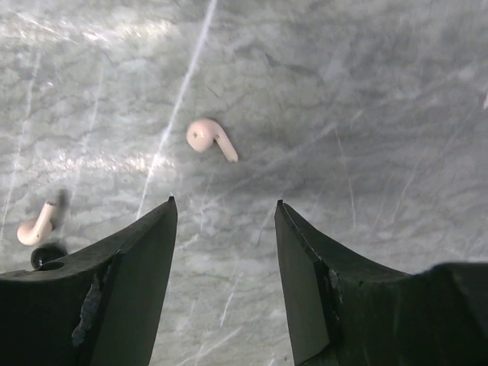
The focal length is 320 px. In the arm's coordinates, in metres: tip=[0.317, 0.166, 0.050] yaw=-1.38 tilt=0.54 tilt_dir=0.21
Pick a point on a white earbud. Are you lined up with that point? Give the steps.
White earbud: at (203, 131)
Going straight down, the gripper lands at: (228, 180)
Offset right in the picture ≈ -0.013 m
Offset up in the picture ≈ 0.029 m
Picture right, in the arm's axes = (cos(yaw), sin(yaw)) = (cos(-1.38), sin(-1.38)) = (0.190, -0.982)
Picture up, in the arm's axes = (-sin(yaw), cos(yaw)) = (0.982, 0.190)
Move = offset right × picture right + offset up × picture up = -0.013 × (0.190, -0.982) + 0.029 × (0.982, 0.190) = (0.026, 0.018) m
Goal = tip + move = (0.317, 0.166) + (0.026, 0.018) = (0.343, 0.184) m
Length of the move = √(0.026² + 0.018²) = 0.032 m
Lined up (within 0.02 m)? 0.032 ≥ 0.02, so no
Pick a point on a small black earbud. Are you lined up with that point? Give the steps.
Small black earbud: at (49, 252)
Going straight down, the gripper lands at: (228, 180)
Offset right in the picture ≈ -0.112 m
Offset up in the picture ≈ -0.047 m
Picture right, in the arm's axes = (cos(yaw), sin(yaw)) = (cos(-1.38), sin(-1.38)) = (0.190, -0.982)
Picture up, in the arm's axes = (-sin(yaw), cos(yaw)) = (0.982, 0.190)
Move = offset right × picture right + offset up × picture up = -0.112 × (0.190, -0.982) + (-0.047) × (0.982, 0.190) = (-0.067, 0.101) m
Goal = tip + move = (0.317, 0.166) + (-0.067, 0.101) = (0.250, 0.267) m
Length of the move = √((-0.067)² + 0.101²) = 0.121 m
Lined up (within 0.02 m)? 0.121 ≥ 0.02, so no
